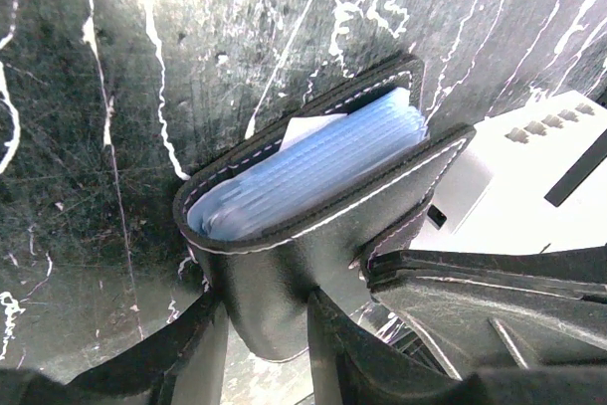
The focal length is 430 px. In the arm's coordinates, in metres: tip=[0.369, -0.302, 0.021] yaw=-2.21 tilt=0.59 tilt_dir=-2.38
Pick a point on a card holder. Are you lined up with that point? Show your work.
Card holder: at (263, 270)
Going straight down, the gripper lands at: (265, 293)
Offset right in the picture: about -0.009 m
Offset up in the picture: about 0.042 m
Picture right, in the arm's axes = (cos(yaw), sin(yaw)) = (cos(-2.21), sin(-2.21)) = (-0.597, -0.803)
Picture up, in the arm's axes = (-sin(yaw), cos(yaw)) = (0.803, -0.597)
Move = offset right * picture right + offset up * picture up = -0.009 * (-0.597, -0.803) + 0.042 * (0.803, -0.597) = (0.039, -0.018) m
Goal = tip + move = (0.369, -0.302) + (0.039, -0.018) = (0.408, -0.320) m
Length of the move = sqrt(0.039^2 + (-0.018)^2) = 0.043 m
Lined up (within 0.02 m)? 0.043 >= 0.02, so no
